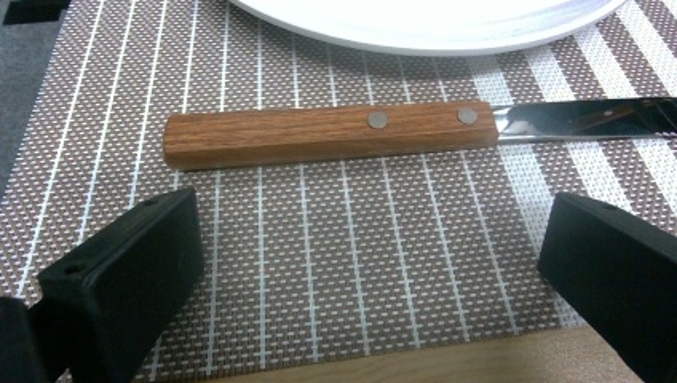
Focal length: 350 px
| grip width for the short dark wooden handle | 1.4 cm. |
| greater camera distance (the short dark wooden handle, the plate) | The plate. |
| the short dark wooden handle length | 9.5 cm. |
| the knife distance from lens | 9.8 cm. |
